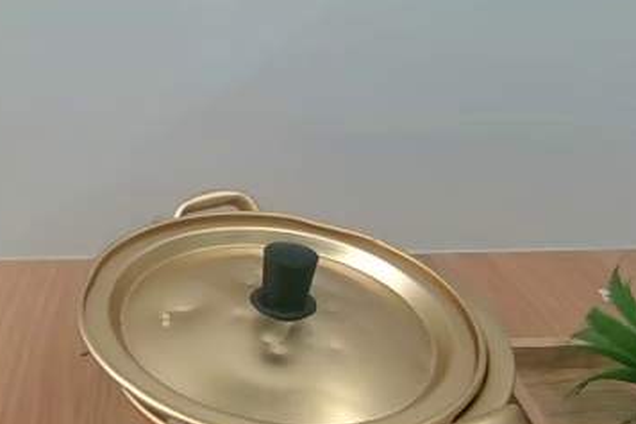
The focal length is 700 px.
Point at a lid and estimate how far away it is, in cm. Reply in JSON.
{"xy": [315, 342], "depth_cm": 27.3}
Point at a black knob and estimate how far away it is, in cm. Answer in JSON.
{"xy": [284, 297], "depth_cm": 28.2}
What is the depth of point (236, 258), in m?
0.336
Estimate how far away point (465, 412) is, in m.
0.253
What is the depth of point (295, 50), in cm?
42.8
